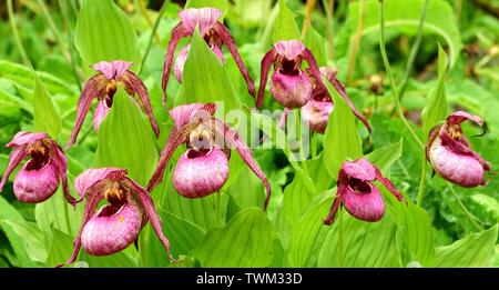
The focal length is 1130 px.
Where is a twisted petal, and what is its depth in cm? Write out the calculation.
Location: (242, 152)
Edges: (214, 118), (271, 193)
Size in pixels = sqrt((271 - 214)^2 + (193 - 118)^2) = 94 px
Physical size ≈ 6.5 cm
Depth = focal length * physical size / size in pixels = 1130 * 6.5 / 94 = 78.1 cm
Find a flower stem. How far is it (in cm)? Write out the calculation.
Location: (340, 238)
Edges: (340, 206), (340, 266)
Size in pixels = 266 - 206 = 60 px
Physical size ≈ 4.4 cm
Depth = focal length * physical size / size in pixels = 1130 * 4.4 / 60 = 82.9 cm
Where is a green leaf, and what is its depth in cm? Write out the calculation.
Location: (126, 140)
Edges: (116, 91), (140, 183)
Size in pixels = sqrt((140 - 116)^2 + (183 - 91)^2) = 95 px
Physical size ≈ 6.8 cm
Depth = focal length * physical size / size in pixels = 1130 * 6.8 / 95 = 80.9 cm
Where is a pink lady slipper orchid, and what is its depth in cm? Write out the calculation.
Location: (202, 152)
Edges: (170, 115), (265, 207)
Size in pixels = sqrt((265 - 170)^2 + (207 - 115)^2) = 132 px
Physical size ≈ 9.1 cm
Depth = focal length * physical size / size in pixels = 1130 * 9.1 / 132 = 77.9 cm
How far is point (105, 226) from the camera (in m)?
0.750
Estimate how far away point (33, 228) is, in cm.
92.2
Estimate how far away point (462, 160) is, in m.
0.807
